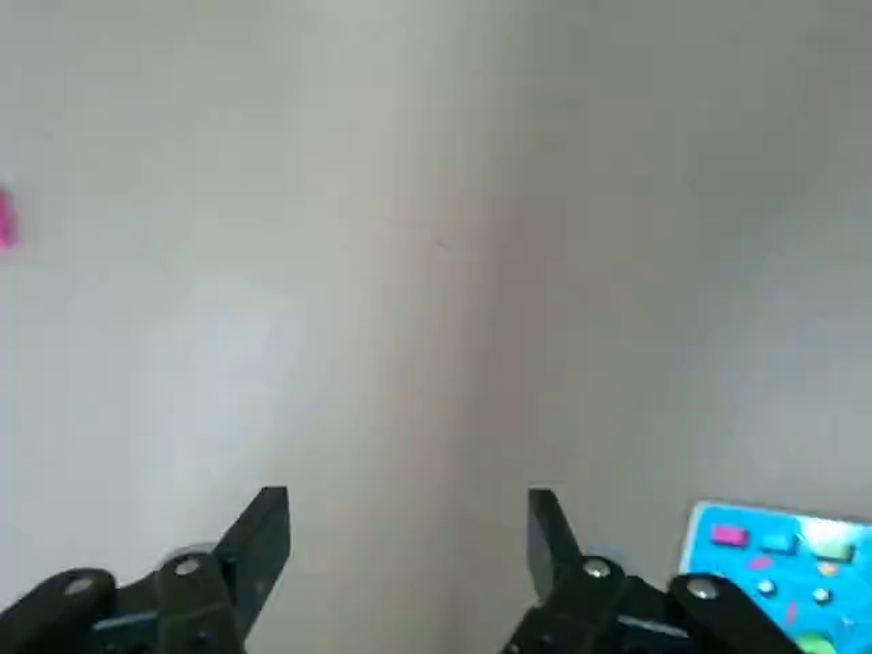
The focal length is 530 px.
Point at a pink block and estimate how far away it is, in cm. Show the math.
Pixel: (733, 537)
Edges: (713, 533), (748, 538)
Span in the image = sqrt((748 - 713)**2 + (538 - 533)**2) = 35 px
Actual span ~ 2.4 cm
Distance = focal length * actual span / span in the image = 530 * 2.4 / 35 = 36.3 cm
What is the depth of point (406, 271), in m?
0.333
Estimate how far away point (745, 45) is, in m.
0.311
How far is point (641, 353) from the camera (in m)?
0.338
